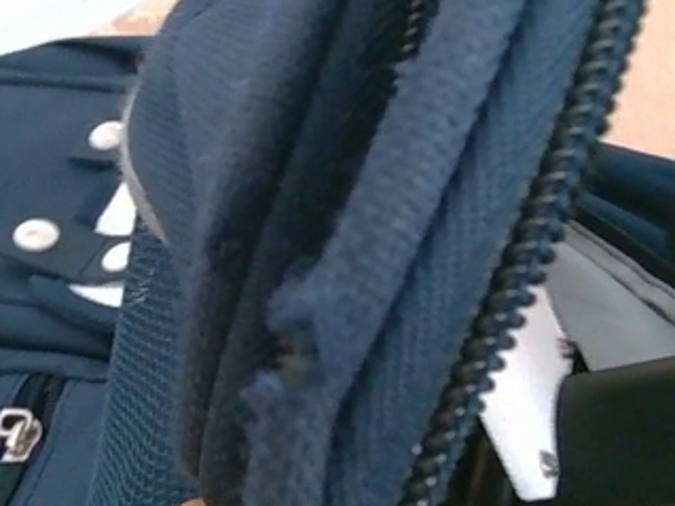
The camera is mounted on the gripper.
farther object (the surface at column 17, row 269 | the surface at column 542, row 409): The surface at column 17, row 269.
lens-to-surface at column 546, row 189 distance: 57mm.
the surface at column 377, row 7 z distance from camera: 65mm.
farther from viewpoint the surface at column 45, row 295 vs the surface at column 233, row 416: The surface at column 45, row 295.
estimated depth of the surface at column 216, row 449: 64mm.
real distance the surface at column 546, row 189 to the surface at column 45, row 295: 238mm.
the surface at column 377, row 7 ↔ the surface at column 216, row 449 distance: 37mm.
